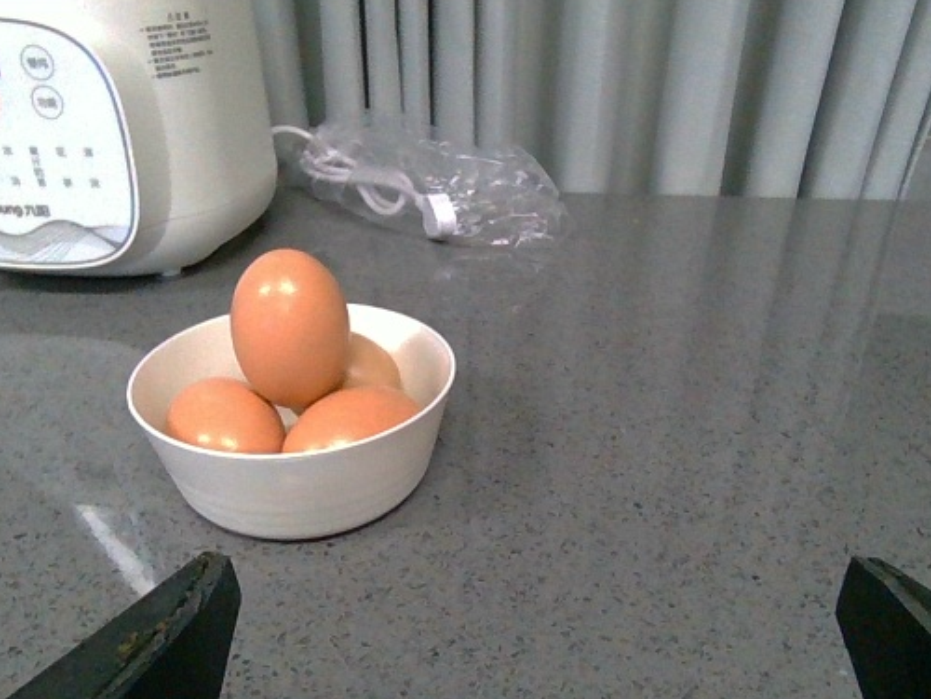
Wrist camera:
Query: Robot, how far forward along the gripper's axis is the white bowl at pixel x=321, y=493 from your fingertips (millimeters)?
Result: 120 millimeters
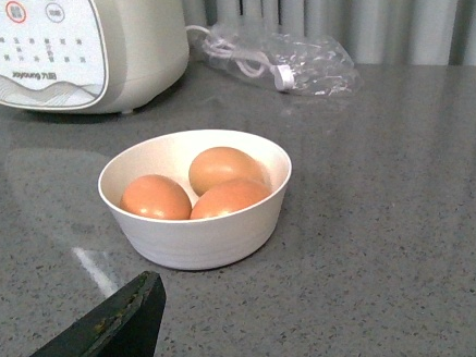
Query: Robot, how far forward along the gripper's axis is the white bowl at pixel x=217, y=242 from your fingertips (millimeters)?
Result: 118 millimeters
